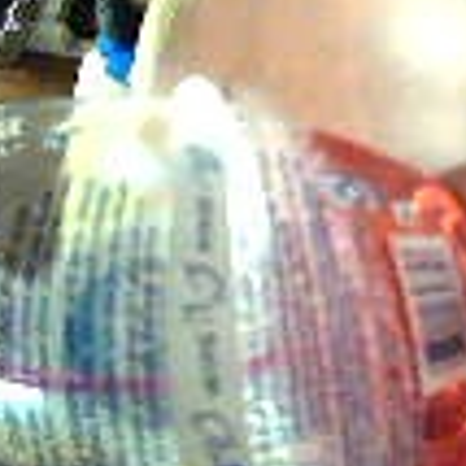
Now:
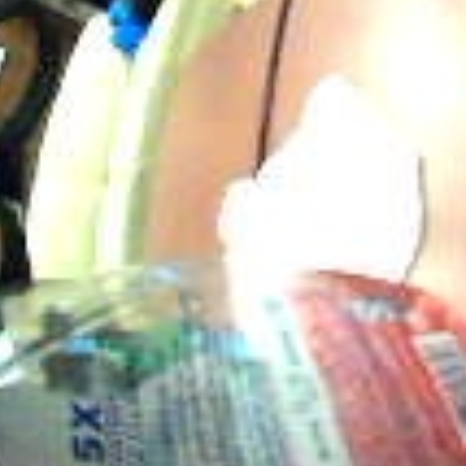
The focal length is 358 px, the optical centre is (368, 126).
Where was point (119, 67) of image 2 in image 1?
[112, 99]
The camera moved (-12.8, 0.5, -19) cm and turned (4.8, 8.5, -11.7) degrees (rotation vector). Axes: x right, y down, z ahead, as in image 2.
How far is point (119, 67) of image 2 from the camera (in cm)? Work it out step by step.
Same point in image 1: (112, 99)
Lens distortion: too large to triangulate
Depth by eye ~ 124.6 cm
